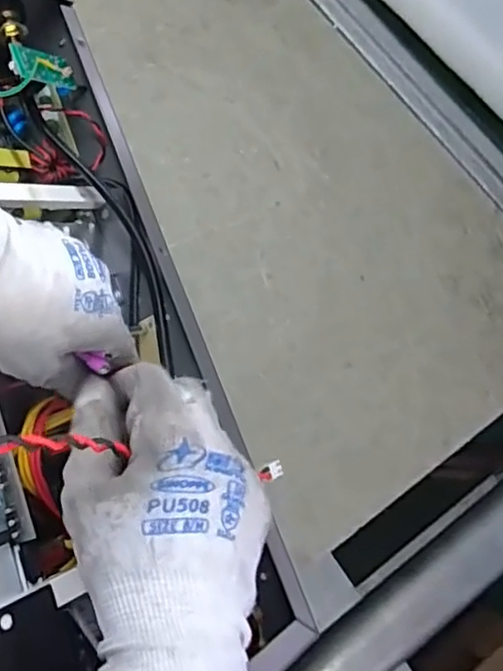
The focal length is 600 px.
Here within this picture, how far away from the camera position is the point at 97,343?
0.286 m

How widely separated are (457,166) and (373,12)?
195 millimetres

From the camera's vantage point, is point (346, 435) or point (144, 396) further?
point (346, 435)

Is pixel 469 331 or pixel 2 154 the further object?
pixel 469 331

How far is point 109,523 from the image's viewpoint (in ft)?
0.797

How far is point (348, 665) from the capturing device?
53.9 centimetres

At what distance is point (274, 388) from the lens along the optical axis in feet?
1.792

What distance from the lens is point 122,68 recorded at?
567 mm

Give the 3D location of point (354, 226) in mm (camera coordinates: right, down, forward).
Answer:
(91, -108, 591)

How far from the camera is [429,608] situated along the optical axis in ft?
1.837

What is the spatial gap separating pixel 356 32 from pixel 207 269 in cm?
32.3

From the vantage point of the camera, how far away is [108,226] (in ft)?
1.407

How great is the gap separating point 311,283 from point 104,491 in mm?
359

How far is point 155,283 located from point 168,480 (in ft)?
0.554

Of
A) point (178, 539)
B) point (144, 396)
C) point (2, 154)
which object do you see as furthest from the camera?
point (2, 154)

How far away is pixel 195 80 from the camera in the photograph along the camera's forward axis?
1.942 ft

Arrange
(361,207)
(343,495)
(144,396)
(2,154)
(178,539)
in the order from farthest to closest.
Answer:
(361,207) → (343,495) → (2,154) → (144,396) → (178,539)

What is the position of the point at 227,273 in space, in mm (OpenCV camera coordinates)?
(-26, -61, 553)

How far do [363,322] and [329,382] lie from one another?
0.210 ft

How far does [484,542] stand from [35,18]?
55.3 cm

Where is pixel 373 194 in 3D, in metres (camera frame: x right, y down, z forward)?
(0.111, -0.140, 0.599)

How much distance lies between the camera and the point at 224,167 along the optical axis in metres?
0.576

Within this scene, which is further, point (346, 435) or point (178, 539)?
point (346, 435)
